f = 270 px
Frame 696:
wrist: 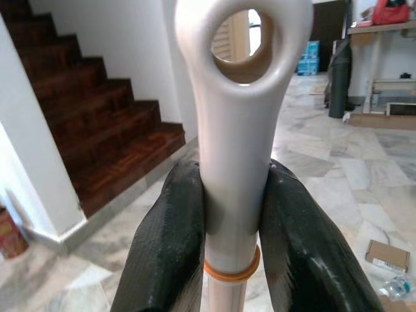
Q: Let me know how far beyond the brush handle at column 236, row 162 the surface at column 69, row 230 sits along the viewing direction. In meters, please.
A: 1.064 m
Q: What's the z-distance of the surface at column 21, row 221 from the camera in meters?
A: 1.209 m
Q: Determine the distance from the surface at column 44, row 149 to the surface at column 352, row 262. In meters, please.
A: 1.147 m
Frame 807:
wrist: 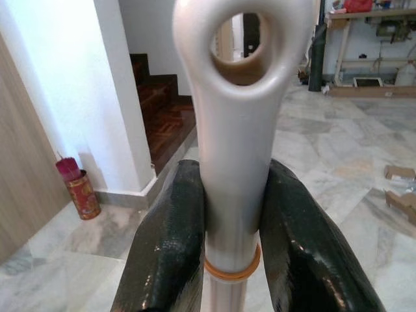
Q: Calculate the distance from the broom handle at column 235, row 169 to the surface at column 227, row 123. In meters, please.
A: 0.014 m
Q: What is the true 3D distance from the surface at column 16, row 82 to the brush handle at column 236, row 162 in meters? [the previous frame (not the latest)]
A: 1.081 m
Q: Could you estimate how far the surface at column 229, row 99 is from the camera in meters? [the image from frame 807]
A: 0.059 m
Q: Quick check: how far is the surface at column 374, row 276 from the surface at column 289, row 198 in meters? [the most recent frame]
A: 1.049 m
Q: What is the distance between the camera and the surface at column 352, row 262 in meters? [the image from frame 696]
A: 0.059 m
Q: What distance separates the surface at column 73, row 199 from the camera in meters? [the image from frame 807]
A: 1.140 m
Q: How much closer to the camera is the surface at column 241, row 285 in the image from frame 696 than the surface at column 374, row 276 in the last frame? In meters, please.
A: 0.769 m
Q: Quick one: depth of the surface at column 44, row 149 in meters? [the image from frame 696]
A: 0.996 m
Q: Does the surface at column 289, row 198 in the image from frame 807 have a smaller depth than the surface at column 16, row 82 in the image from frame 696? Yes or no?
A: yes
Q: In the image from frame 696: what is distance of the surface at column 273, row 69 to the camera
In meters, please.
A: 0.060 m
